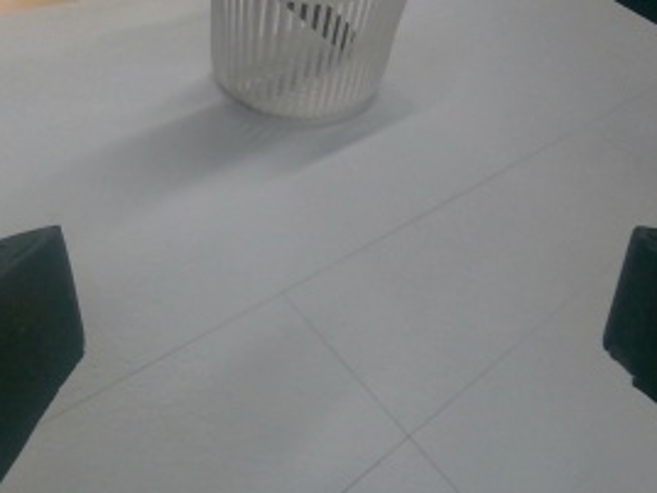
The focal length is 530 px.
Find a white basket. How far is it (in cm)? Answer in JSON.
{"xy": [300, 52], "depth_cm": 30.9}
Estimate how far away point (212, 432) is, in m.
0.220
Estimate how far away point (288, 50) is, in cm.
30.8
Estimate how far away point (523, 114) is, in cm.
40.8
